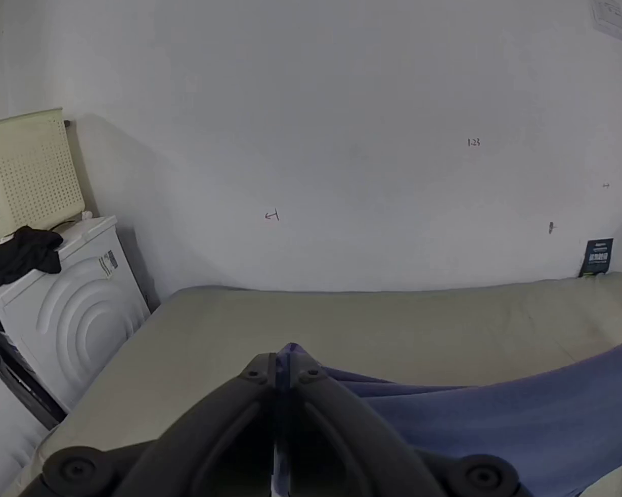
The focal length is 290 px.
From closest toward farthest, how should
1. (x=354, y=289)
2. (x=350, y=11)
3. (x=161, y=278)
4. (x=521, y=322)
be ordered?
(x=350, y=11)
(x=521, y=322)
(x=354, y=289)
(x=161, y=278)

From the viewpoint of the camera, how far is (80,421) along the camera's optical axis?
479mm

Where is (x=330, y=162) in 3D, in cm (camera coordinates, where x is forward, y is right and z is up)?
(81.5, 6.1, 25.2)

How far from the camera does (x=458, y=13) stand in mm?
553

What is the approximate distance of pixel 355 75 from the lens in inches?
27.19

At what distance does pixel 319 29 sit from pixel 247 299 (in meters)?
0.883

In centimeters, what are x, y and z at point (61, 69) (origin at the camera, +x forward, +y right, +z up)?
(74.1, -105.2, 77.0)

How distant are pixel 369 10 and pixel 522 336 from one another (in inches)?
38.38

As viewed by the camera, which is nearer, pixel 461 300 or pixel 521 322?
pixel 521 322

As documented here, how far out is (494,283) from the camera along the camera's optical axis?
89.9cm

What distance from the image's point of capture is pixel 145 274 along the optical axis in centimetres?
114.7

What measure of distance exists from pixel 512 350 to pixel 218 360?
0.774 m

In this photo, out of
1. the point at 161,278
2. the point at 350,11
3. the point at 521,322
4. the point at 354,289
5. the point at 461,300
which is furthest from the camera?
the point at 161,278

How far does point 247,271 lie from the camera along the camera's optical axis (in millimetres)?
1035

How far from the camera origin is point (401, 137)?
2.462ft

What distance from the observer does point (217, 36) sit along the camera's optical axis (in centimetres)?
67.3

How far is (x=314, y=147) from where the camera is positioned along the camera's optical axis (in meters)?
0.802

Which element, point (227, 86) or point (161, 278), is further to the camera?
point (161, 278)

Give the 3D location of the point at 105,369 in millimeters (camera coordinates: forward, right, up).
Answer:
(653, -597, -369)

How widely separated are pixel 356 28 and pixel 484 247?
30.60 inches

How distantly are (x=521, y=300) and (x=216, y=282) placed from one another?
109.3cm

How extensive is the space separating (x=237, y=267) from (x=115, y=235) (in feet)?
1.607

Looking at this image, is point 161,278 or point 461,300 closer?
point 461,300
